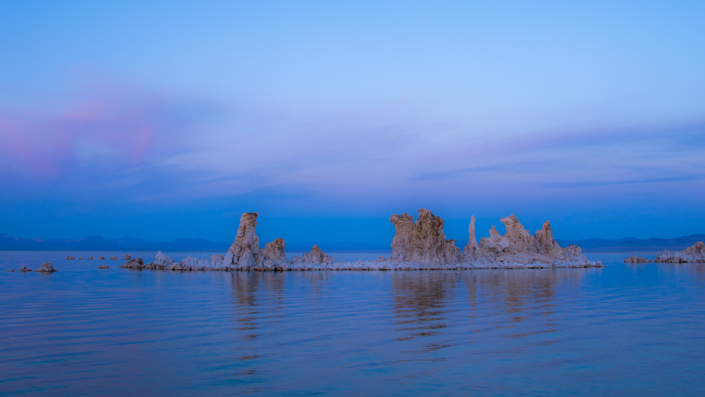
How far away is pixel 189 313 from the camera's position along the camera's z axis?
63.7 feet

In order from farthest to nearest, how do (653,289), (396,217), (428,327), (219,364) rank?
(396,217), (653,289), (428,327), (219,364)

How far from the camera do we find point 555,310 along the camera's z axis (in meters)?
19.8

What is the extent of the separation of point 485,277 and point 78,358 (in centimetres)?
3648

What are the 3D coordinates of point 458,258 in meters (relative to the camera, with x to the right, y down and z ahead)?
(13.27, 7.56, 66.88)

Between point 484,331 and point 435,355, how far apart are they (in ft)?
11.8

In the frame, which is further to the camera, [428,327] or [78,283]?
[78,283]

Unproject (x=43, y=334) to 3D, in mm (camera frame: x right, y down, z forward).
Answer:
(-8408, 3703, 14508)

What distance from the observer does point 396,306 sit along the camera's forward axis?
21594mm

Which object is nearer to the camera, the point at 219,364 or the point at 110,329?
the point at 219,364

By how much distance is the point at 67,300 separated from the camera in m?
24.4

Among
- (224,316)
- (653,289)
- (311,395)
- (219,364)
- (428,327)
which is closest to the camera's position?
(311,395)

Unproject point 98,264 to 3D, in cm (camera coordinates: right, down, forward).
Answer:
(-3655, 947, 7675)

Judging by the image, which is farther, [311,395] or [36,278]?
[36,278]

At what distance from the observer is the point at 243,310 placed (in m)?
20.2

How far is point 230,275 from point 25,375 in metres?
37.8

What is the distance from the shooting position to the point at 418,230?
63.4m

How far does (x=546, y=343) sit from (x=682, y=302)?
13.9 metres

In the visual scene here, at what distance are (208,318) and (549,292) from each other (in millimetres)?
18433

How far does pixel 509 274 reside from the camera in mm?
49062

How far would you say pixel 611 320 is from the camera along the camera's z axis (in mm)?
17250

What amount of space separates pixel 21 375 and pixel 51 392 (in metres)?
1.56

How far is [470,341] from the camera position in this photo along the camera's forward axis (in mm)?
13141
